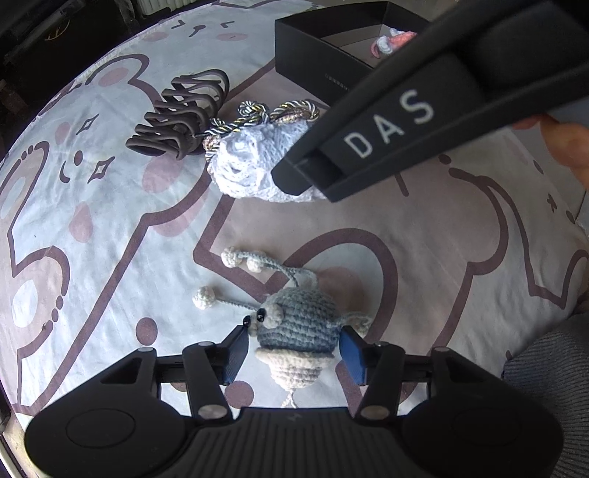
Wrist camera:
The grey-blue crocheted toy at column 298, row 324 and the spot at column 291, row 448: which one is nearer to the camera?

The spot at column 291, row 448

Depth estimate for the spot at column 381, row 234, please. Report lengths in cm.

20.4cm

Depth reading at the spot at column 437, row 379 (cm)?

7.2cm

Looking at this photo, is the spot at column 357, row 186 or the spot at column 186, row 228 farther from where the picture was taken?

The spot at column 186, row 228

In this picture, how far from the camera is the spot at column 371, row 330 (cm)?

18.7cm

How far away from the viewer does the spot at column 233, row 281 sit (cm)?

19.2cm

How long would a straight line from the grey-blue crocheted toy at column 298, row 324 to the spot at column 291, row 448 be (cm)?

8.6cm

